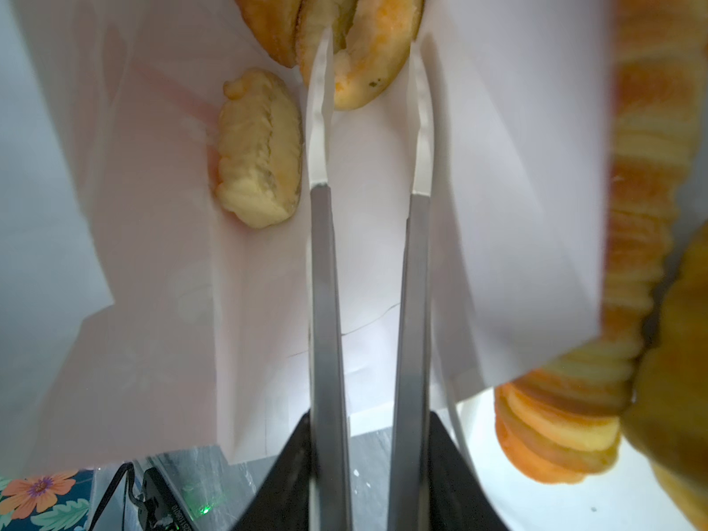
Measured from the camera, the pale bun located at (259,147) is 18 cm away.
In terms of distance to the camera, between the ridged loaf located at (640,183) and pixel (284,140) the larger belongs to pixel (284,140).
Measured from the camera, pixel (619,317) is 11 cm away.
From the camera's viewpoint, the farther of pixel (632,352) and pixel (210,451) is pixel (210,451).
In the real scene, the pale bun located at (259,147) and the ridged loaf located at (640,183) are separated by 18 cm, point to point.
